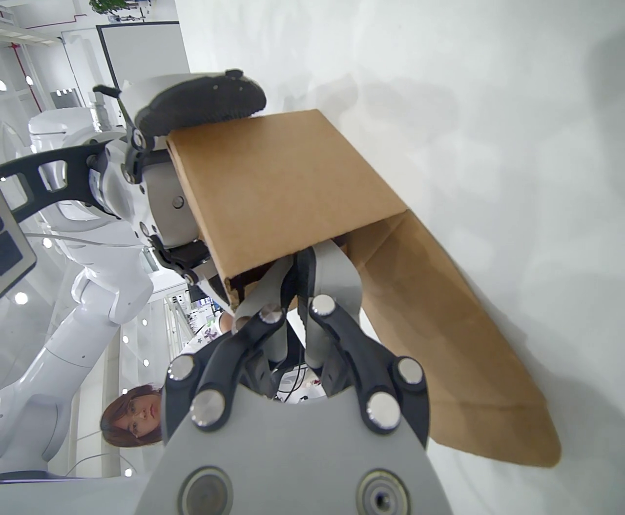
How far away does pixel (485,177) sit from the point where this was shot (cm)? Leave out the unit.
7.0

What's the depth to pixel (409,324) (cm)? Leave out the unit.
12.1

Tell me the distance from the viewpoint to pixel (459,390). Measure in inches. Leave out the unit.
4.0

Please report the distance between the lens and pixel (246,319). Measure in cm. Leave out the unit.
8.4

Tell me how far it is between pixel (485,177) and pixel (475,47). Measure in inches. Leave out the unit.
1.5

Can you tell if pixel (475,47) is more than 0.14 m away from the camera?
no

